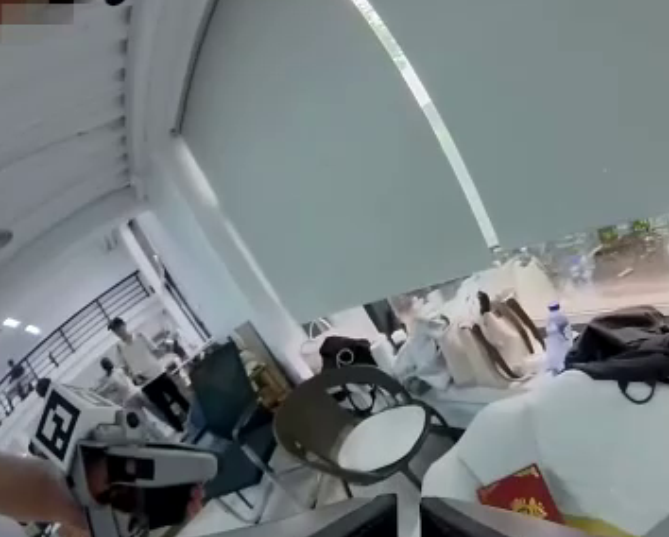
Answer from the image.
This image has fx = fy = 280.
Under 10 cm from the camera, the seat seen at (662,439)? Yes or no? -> No
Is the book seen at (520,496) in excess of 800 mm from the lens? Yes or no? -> No
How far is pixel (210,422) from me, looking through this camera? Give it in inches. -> Roughly 61.8 in
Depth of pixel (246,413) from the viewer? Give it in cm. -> Roughly 132.2 cm
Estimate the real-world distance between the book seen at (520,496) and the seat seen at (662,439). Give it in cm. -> Roughly 35.1 cm
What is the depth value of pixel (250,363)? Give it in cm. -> Roughly 214.7 cm
